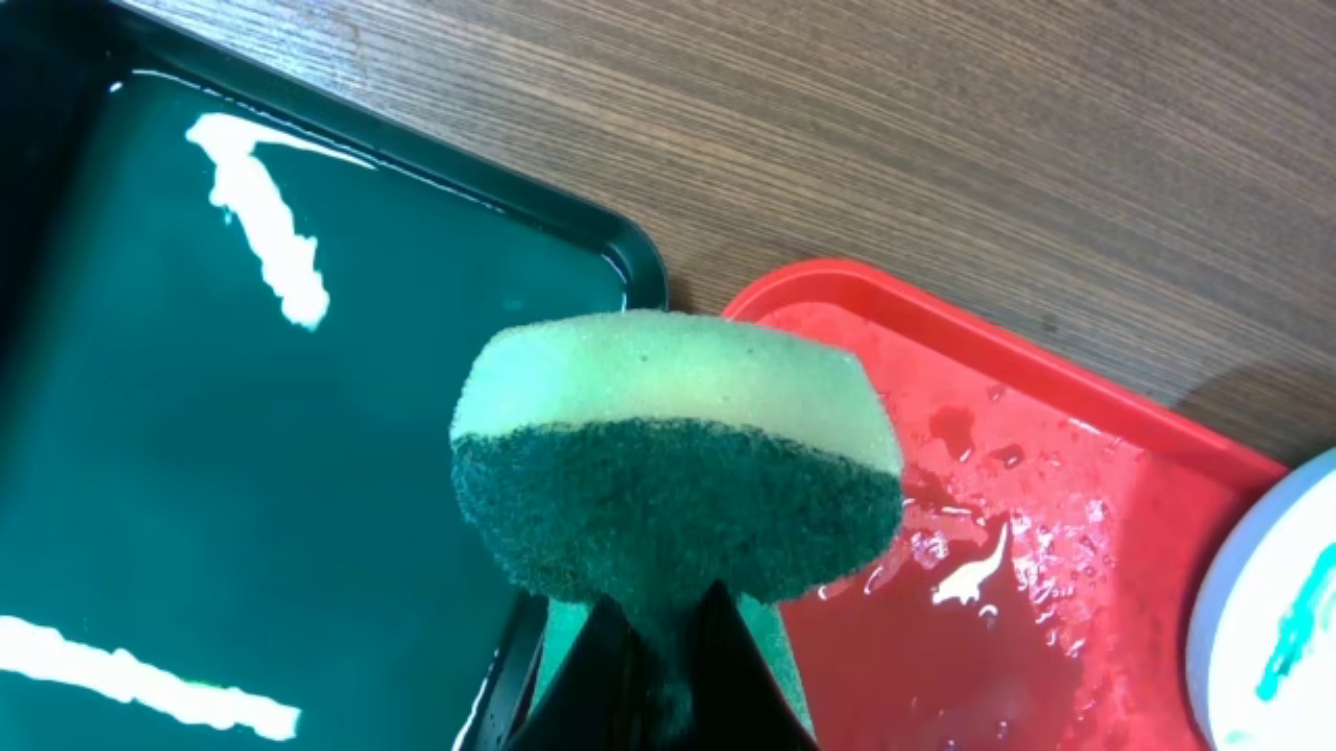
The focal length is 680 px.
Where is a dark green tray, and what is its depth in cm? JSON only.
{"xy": [239, 543], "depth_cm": 21.8}
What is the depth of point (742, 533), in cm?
8.5
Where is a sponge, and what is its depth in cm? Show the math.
Pixel: (679, 462)
Opposite edges: (637, 628), (714, 320)
Size in the image = √((714 − 637)² + (628 − 320)²) = 317 px
True size ≈ 4.0 cm
Distance = focal length × true size / size in the image = 680 × 4.0 / 317 = 8.6 cm
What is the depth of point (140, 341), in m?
0.209
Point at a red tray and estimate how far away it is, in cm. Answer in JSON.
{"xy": [1082, 493], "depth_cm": 27.7}
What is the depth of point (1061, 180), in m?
0.270
